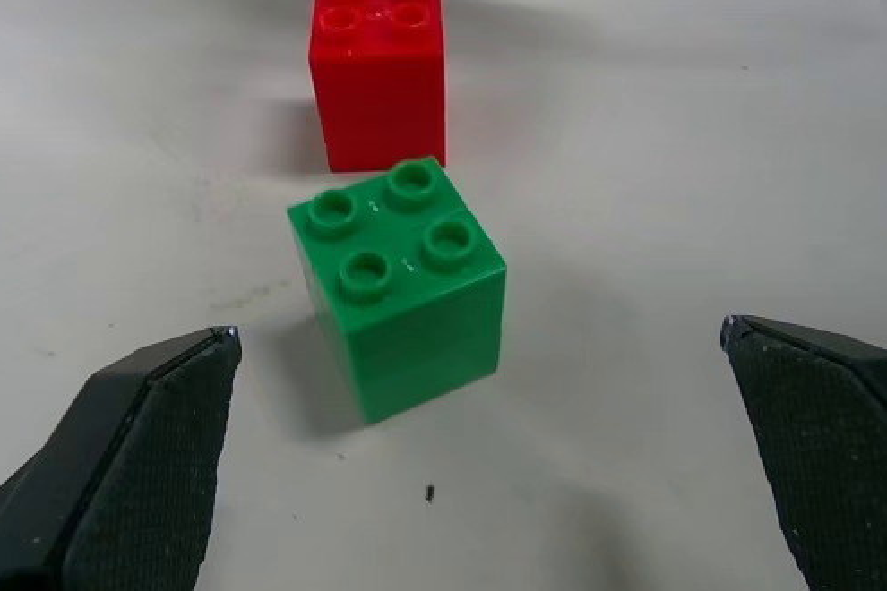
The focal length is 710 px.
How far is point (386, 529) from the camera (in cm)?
12.9
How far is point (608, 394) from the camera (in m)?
0.14
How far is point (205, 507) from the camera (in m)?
0.09
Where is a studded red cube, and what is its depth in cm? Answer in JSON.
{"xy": [378, 31], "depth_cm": 15.9}
